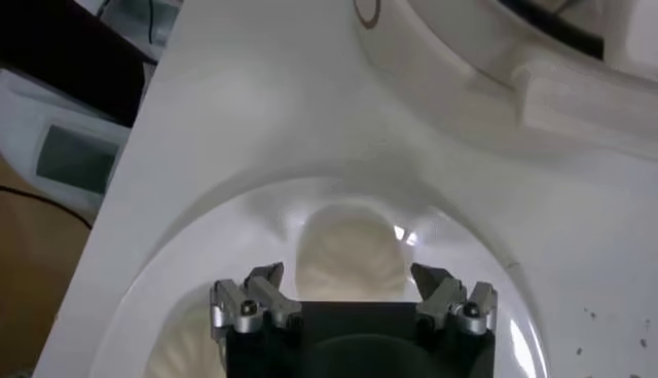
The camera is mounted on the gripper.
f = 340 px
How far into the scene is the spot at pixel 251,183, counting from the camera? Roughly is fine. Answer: ~27 cm
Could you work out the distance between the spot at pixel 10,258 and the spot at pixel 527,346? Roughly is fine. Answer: ~129 cm
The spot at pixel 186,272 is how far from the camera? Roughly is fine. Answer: ~24 cm
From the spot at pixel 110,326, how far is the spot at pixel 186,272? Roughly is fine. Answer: ~6 cm
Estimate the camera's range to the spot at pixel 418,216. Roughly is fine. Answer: ~25 cm
